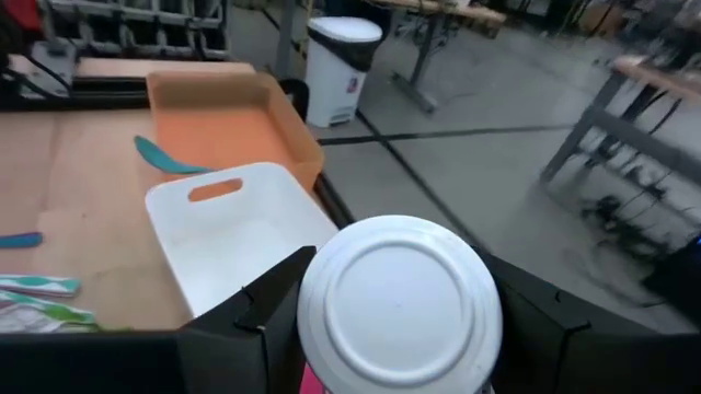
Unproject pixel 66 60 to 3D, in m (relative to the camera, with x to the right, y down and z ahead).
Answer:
(-0.449, -0.217, 0.548)

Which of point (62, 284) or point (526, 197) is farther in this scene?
point (526, 197)

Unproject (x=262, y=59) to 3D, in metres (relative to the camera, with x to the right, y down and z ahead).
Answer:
(-0.688, -1.066, 2.693)

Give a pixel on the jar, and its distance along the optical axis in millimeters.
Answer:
(399,306), 75 millimeters

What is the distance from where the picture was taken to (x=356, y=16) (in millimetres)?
2329

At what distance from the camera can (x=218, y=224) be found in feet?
1.222

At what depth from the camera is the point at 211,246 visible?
37.5cm

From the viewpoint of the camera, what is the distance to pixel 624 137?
1.909 metres

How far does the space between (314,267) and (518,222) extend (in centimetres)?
204.8

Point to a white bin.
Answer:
[237, 236]

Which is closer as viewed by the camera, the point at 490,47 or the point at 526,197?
the point at 526,197

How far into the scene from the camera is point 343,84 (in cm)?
207.3

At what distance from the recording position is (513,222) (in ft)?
6.237

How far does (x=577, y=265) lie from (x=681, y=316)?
46.8 cm

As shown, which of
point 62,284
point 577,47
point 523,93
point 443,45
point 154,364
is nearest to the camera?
point 154,364

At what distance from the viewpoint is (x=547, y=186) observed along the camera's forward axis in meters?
2.278

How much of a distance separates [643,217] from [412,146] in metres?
1.482

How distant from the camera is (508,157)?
247.9cm

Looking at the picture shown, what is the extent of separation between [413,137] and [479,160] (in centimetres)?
46.2
